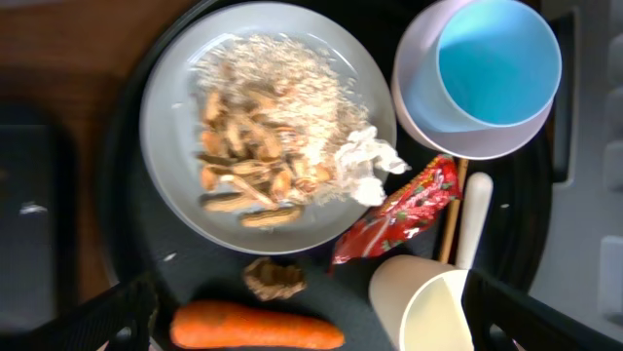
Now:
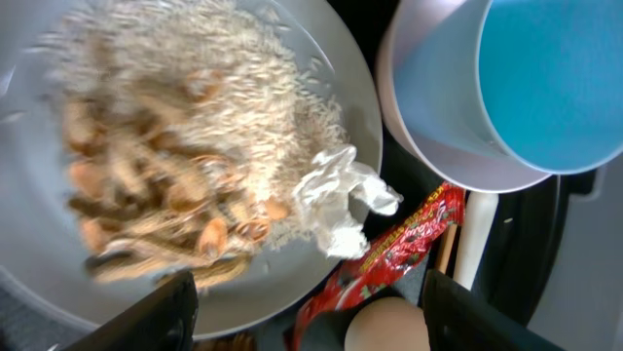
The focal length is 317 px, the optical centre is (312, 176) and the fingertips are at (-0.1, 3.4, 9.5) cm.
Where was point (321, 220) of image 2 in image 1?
[352, 176]
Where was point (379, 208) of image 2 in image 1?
[392, 168]
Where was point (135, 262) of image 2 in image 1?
[230, 199]
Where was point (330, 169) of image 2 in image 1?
[359, 144]
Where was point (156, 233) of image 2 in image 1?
[246, 177]
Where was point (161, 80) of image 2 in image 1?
[259, 85]
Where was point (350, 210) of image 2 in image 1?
[373, 171]
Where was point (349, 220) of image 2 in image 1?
[372, 175]
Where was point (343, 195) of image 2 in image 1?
[368, 161]
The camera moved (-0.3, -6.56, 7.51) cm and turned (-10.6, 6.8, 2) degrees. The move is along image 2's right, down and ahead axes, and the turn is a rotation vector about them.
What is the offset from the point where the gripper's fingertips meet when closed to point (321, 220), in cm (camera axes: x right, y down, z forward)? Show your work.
Same point in image 1: (352, 176)
Lens distortion: small
Corrected for the turn = (352, 176) rotated by (10.6, -6.8, -2) degrees = (313, 116)
Parallax in y = 116 - 220 = -104 px
Pixels from centre = 116 - 176 = -60 px
Depth = (focal length · move down - pixels from centre · move ahead) / parallax = (317 · (-6.56) - (-60) · 7.51) / (-104) = (-2079.52 - (-450.6)) / (-104) = -1628.92 / (-104) = 15.7 cm
Right of the camera = (x - centre x) · depth / focal length = (321 - 312) · 15.7 / 317 = 0.4 cm
Down from the camera = (y - centre y) · depth / focal length = (220 - 176) · 15.7 / 317 = 2.2 cm
From the fingertips = (right, down, depth) - fingertips = (0.4, 2.2, 15.7) - (-0.1, 3.4, 9.5) = (0.5, -1.2, 6.2) cm
Is that point where the fingertips would close? no
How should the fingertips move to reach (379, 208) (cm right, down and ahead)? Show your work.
Same point in image 1: (392, 168)
Lens distortion: small
Corrected for the turn = (392, 168) rotated by (10.6, -6.8, -2) degrees = (353, 107)
Parallax in y = 107 - 208 = -101 px
Pixels from centre = 107 - 176 = -69 px
Depth = (focal length · move down - pixels from centre · move ahead) / parallax = (317 · (-6.56) - (-69) · 7.51) / (-101) = (-2079.52 - (-518.19)) / (-101) = -1561.33 / (-101) = 15.5 cm
Right of the camera = (x - centre x) · depth / focal length = (379 - 312) · 15.5 / 317 = 3.3 cm
Down from the camera = (y - centre y) · depth / focal length = (208 - 176) · 15.5 / 317 = 1.6 cm
From the fingertips = (right, down, depth) - fingertips = (3.3, 1.6, 15.5) - (-0.1, 3.4, 9.5) = (3.4, -1.8, 6.0) cm
Is that point where the fingertips would close? no
